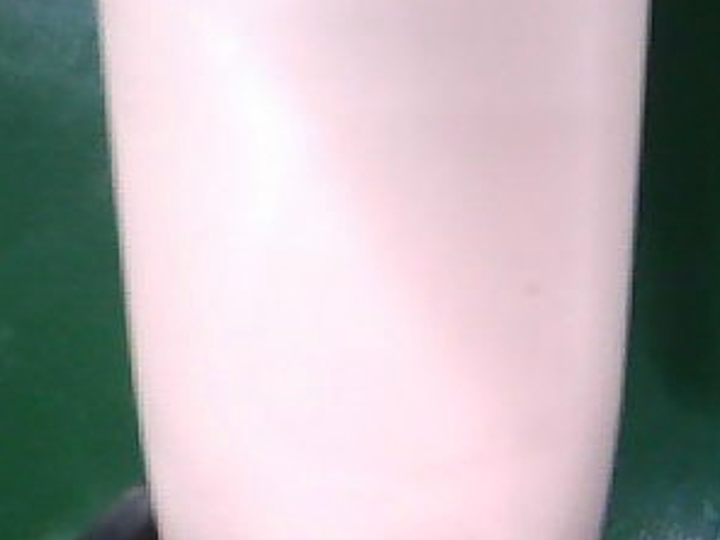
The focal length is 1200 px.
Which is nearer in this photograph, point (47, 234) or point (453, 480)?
point (453, 480)

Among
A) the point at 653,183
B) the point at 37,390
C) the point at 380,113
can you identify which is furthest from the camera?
the point at 37,390

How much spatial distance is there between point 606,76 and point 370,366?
0.090 feet

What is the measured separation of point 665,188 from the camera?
0.462ft

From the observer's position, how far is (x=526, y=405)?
9.1 cm

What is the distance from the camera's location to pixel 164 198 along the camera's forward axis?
9.0 cm

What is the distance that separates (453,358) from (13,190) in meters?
0.086

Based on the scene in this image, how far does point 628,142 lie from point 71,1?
8.1cm

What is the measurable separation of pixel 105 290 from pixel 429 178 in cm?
8.4

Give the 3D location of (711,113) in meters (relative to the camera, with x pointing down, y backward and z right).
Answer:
(-0.018, -0.138, 0.041)

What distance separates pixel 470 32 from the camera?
0.081 metres

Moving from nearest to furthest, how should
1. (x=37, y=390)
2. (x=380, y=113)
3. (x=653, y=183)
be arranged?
(x=380, y=113), (x=653, y=183), (x=37, y=390)

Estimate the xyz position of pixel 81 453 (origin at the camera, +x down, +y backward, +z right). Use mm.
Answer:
(25, -166, -37)

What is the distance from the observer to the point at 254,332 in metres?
0.089

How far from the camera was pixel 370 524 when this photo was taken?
9.1 centimetres

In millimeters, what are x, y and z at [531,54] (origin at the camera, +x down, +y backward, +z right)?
(-15, -83, 12)

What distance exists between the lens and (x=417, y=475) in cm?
9.0

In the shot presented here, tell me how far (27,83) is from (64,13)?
0.033 ft

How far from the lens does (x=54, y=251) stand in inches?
6.21

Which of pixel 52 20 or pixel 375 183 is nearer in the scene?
pixel 375 183

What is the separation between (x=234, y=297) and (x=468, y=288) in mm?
17

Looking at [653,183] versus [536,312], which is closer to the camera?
[536,312]

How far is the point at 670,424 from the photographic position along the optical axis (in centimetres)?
15.0
